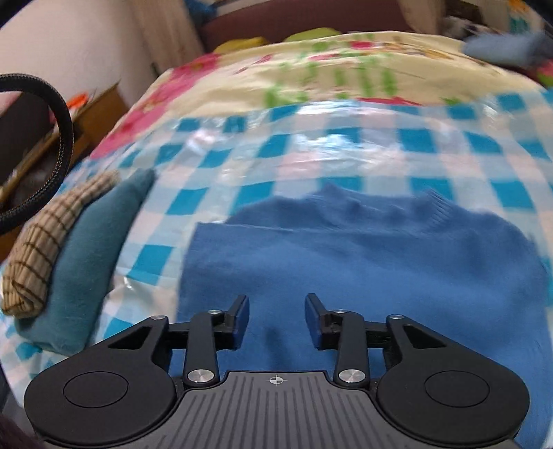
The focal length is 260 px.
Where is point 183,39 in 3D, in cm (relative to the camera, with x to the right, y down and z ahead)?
(-79.1, -165.0, 156.3)

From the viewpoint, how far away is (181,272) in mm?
258

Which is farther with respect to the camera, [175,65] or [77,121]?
[175,65]

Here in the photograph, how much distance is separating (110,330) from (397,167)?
0.403m

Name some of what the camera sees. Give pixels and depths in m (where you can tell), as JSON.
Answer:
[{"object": "teal garment", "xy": [93, 256], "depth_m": 0.272}, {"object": "black cable", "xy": [64, 138]}, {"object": "sweater", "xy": [362, 263], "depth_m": 0.216}]

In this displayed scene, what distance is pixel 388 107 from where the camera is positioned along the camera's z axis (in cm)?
37.2

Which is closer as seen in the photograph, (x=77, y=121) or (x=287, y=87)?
(x=287, y=87)

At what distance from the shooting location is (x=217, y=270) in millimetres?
237

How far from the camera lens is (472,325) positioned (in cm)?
14.4

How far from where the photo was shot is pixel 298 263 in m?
0.229

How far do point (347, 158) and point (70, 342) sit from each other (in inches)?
16.34

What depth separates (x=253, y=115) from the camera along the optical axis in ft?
1.534

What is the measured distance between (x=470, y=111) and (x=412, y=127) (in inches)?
5.64

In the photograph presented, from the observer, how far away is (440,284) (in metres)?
0.180

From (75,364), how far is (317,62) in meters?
0.641

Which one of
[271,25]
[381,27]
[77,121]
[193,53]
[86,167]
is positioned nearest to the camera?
[86,167]

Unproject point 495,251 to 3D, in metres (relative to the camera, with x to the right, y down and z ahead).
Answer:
(0.195, 0.012, 0.171)

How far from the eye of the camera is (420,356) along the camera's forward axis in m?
0.057
